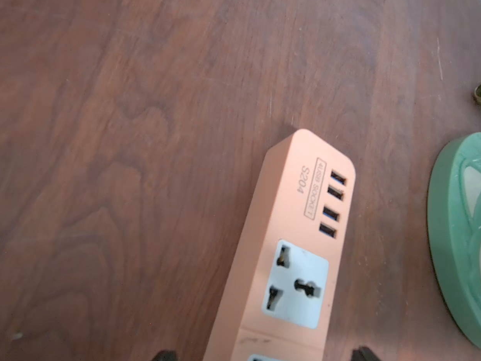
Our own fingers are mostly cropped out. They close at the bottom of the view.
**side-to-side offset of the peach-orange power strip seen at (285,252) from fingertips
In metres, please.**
0.009m to the right.

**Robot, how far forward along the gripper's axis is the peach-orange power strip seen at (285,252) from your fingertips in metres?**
About 0.040m.

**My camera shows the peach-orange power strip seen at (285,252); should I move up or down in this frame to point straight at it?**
Up.

